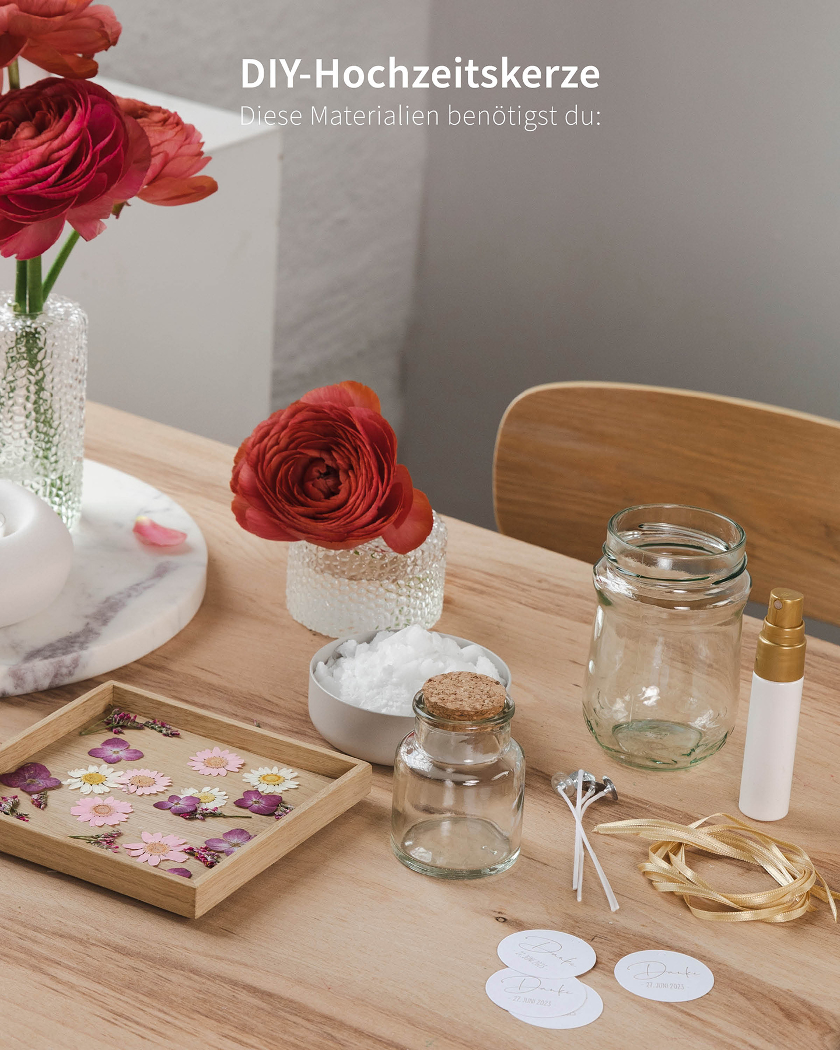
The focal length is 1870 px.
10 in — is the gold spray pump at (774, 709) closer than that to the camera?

No

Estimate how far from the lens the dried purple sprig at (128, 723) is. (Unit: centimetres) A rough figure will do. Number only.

96

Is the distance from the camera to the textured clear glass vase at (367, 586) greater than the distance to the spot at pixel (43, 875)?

Yes

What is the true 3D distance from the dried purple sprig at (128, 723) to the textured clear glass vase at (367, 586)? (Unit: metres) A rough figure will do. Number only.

0.16

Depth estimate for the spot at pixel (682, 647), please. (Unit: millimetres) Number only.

954

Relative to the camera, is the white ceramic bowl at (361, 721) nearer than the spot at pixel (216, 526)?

Yes

